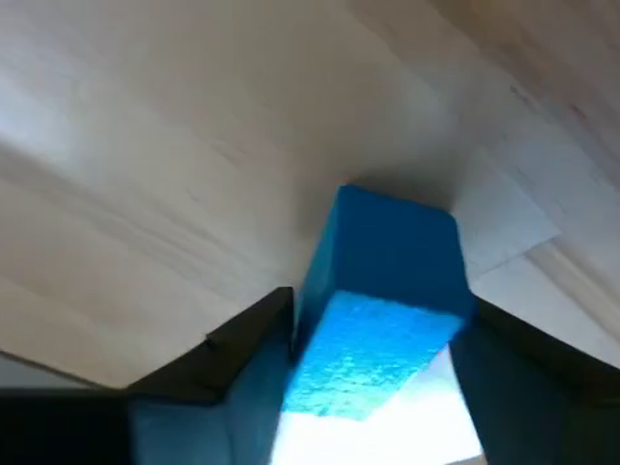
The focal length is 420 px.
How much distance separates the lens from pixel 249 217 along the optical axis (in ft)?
0.329

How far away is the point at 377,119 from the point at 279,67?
0.80 inches

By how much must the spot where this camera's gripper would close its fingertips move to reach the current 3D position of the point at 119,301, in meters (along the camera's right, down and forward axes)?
(-0.074, 0.001, 0.020)

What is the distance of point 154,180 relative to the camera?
95 millimetres

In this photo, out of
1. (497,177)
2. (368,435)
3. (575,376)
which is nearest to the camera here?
(575,376)

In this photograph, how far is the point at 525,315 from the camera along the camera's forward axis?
11.6cm

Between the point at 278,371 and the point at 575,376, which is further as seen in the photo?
the point at 278,371

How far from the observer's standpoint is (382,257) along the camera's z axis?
0.268 feet

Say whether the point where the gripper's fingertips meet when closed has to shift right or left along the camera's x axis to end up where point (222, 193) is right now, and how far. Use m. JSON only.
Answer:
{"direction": "left", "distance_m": 0.037}

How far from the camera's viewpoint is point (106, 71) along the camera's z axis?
7.8 centimetres

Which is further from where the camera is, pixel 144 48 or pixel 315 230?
pixel 315 230

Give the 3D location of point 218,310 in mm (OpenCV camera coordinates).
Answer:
(-27, 24, 129)

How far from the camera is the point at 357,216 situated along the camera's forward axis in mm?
87

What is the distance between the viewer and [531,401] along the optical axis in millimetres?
67

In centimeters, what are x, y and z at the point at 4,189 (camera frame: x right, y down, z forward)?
(-7.1, -1.0, 10.2)

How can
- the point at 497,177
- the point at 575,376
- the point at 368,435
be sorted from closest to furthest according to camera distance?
the point at 575,376
the point at 497,177
the point at 368,435

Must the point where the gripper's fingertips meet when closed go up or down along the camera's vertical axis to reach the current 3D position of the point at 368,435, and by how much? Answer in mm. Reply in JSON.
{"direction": "down", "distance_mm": 73}

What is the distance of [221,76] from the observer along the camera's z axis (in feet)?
0.252

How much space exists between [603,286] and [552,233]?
0.027m

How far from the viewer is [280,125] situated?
0.270 ft

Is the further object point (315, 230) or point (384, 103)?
point (315, 230)

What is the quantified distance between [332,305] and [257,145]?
1.40 inches

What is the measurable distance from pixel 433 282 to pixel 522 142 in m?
0.032

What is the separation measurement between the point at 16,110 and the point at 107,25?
1.18 inches

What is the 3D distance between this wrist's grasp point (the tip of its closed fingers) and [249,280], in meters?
0.036

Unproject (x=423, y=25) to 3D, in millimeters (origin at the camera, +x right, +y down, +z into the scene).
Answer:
(18, -33, 66)
